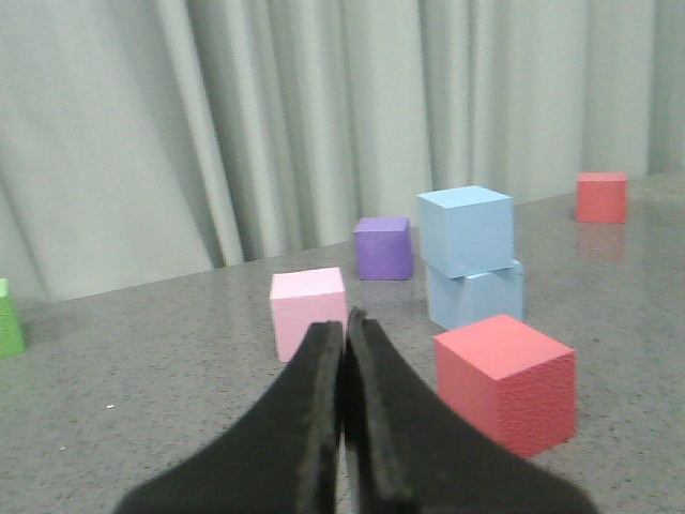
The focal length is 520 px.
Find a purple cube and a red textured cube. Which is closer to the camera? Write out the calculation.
Purple cube: pixel (381, 238), depth ≈ 59.4 cm
Red textured cube: pixel (505, 375), depth ≈ 29.8 cm
Comparison: 29.8 < 59.4
Closer to the camera: red textured cube
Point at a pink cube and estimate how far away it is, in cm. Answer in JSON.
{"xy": [307, 297], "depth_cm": 43.5}
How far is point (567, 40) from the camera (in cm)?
85.5
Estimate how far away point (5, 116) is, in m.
0.595
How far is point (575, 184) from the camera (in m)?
0.931
